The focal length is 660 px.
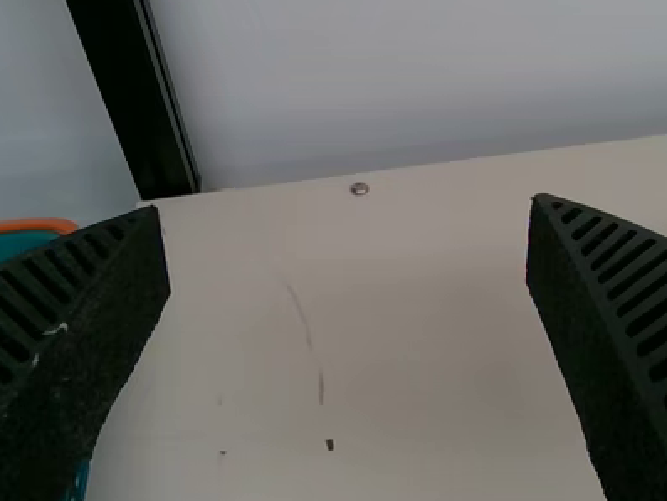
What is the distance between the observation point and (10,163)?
21.14 inches

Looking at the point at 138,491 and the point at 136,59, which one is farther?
the point at 136,59

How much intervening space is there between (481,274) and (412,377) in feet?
0.293

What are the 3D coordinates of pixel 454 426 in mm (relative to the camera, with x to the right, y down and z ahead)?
(67, 96, 362)

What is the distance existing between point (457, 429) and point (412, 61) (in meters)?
0.282

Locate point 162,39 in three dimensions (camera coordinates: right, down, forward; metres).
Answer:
(-0.123, -0.152, 0.476)

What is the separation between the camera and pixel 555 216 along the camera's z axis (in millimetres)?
117

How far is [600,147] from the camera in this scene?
50.5 cm

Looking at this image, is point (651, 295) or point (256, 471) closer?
point (651, 295)

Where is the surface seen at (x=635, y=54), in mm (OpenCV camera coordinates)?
(248, -160, 507)

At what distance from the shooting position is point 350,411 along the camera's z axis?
0.375 m

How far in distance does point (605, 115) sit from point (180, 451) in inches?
16.83

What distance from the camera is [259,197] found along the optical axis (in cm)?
49.5

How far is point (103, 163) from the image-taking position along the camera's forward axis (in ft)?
1.778

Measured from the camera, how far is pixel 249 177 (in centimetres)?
56.4

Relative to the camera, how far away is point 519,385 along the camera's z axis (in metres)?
0.375

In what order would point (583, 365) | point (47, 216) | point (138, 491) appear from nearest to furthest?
1. point (583, 365)
2. point (138, 491)
3. point (47, 216)

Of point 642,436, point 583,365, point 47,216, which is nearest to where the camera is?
point 642,436

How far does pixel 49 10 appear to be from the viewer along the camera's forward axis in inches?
17.83

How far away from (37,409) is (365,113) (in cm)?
46.1

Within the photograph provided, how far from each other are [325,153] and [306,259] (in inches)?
5.23

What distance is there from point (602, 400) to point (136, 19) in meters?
0.408

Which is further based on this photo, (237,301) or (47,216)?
(47,216)
